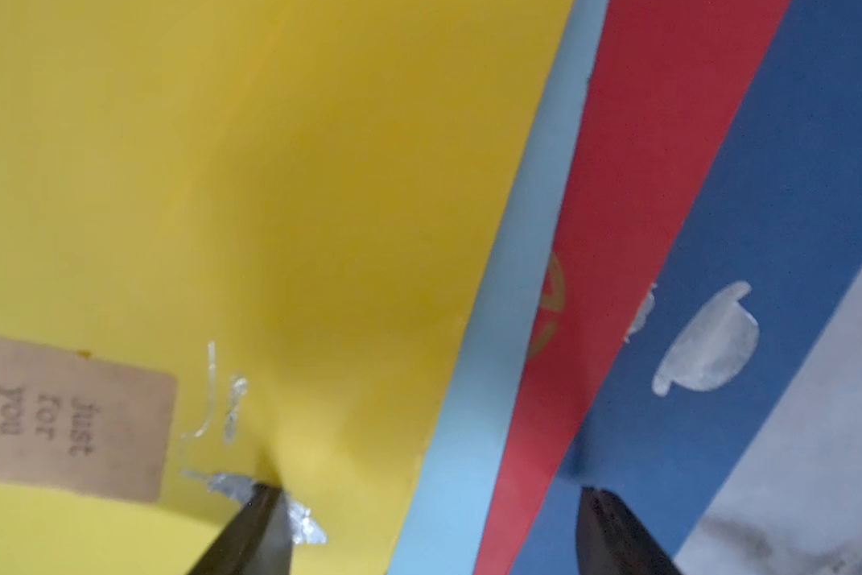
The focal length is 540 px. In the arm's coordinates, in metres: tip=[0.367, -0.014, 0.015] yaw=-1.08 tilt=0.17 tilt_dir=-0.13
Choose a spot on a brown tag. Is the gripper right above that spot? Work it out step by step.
Brown tag: pixel (23, 413)
Where the gripper would land: (434, 500)
Gap right in the image ≈ -0.068 m
Gap up in the image ≈ 0.019 m
Image right, in the arm's axes = (cos(yaw), sin(yaw)) = (cos(-1.08), sin(-1.08)) = (0.471, -0.882)
Image up, in the arm's axes = (-sin(yaw), cos(yaw)) = (0.882, 0.471)
Move = gap right × image right + gap up × image up = -0.068 × (0.471, -0.882) + 0.019 × (0.882, 0.471) = (-0.015, 0.069) m
New position = tip + move = (0.367, -0.014) + (-0.015, 0.069) = (0.352, 0.055) m
Distance to move = √((-0.015)² + 0.069²) = 0.071 m
Lined up (within 0.02 m)? 0.071 ≥ 0.02, so no
